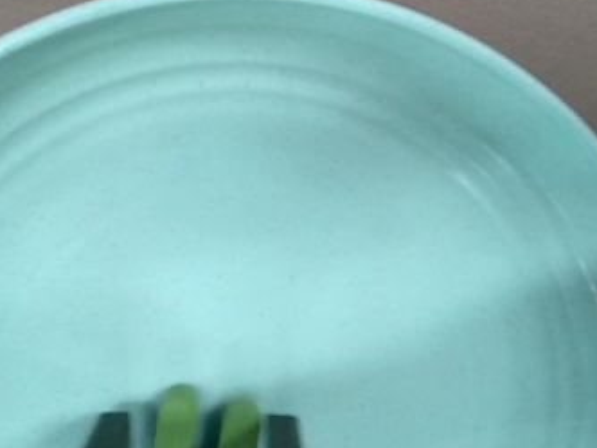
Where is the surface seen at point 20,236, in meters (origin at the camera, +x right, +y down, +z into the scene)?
(-0.060, 0.003, 0.146)

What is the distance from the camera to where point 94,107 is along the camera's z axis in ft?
0.460

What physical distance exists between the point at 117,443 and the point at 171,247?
0.141 ft

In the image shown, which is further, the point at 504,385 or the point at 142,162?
the point at 504,385

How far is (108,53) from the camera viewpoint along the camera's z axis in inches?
5.21

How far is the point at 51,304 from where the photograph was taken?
0.151 metres

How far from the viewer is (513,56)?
0.162 meters

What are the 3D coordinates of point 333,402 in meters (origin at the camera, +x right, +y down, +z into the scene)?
(0.008, 0.042, 0.166)

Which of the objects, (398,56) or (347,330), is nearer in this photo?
(398,56)

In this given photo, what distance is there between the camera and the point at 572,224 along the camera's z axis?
15.4cm

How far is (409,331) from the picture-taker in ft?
0.542

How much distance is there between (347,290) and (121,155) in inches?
2.33

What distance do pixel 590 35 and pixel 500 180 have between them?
0.138ft

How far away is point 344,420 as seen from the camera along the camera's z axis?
0.167 m

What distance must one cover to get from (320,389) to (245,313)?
26 millimetres

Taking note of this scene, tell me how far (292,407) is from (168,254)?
4.7 cm

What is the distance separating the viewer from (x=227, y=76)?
5.62 inches

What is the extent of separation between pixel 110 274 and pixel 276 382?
4.5cm

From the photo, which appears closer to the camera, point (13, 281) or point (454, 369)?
point (13, 281)

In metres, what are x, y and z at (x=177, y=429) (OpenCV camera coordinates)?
(-0.027, 0.045, 0.153)

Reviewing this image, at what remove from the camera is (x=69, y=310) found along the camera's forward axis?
15.2cm
